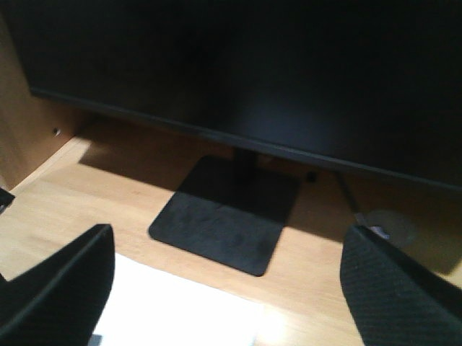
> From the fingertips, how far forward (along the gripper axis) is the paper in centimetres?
23
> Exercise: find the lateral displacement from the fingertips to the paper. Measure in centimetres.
8 left
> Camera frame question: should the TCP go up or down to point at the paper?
down
